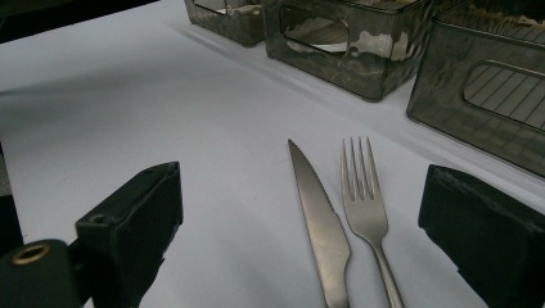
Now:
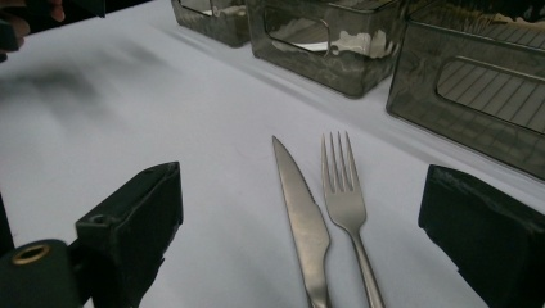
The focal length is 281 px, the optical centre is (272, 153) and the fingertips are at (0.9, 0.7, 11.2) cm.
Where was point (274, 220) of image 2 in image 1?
[290, 228]
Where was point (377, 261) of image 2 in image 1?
[402, 276]
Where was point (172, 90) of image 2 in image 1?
[184, 90]
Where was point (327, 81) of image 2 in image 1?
[344, 83]
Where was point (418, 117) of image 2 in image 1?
[440, 123]
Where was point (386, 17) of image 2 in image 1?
[410, 18]
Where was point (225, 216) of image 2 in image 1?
[238, 222]
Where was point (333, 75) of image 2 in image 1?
[351, 77]
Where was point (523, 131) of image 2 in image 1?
out of view
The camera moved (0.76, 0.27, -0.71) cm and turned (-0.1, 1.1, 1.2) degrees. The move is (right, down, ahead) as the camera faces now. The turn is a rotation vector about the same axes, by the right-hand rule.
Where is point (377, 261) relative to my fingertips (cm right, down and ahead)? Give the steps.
Match in image 1: (402, 276)
Lens distortion: small
With the camera's turn undone = (402, 276) rotated by (0.1, -1.1, -1.2) degrees = (398, 272)
Parallax in x = 398 - 377 = 21 px
Pixels from centre = 398 - 272 = 126 px
Depth = (focal length × move right - pixels from centre × move ahead) / parallax = (281 × 0.76 - 126 × (-0.71)) / 21 = (213.56 - (-89.46)) / 21 = 303.02 / 21 = 14.4 cm
Right of the camera = (x - centre x) × depth / focal length = (377 - 272) × 14.4 / 281 = 5.4 cm
Down from the camera = (y - centre y) × depth / focal length = (261 - 153) × 14.4 / 281 = 5.5 cm
Offset = (right, down, depth) - fingertips = (5.4, 5.5, 14.4) - (0.9, 0.7, 11.2) = (4.5, 4.8, 3.2) cm
Between the fingers? no
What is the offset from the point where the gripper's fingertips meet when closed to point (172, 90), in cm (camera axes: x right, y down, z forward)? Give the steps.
Match in image 1: (184, 90)
Lens distortion: small
With the camera's turn undone = (184, 90) rotated by (0.1, -1.1, -1.2) degrees = (177, 91)
Parallax in x = 177 - 172 = 5 px, too small to triangulate
Estimated depth ≈ 29.5 cm
Right of the camera = (x - centre x) × depth / focal length = (172 - 272) × 29.5 / 281 = -10.5 cm
Down from the camera = (y - centre y) × depth / focal length = (90 - 153) × 29.5 / 281 = -6.6 cm
Offset = (right, down, depth) - fingertips = (-10.5, -6.6, 29.5) - (0.9, 0.7, 11.2) = (-11.4, -7.3, 18.3) cm
Between the fingers? no
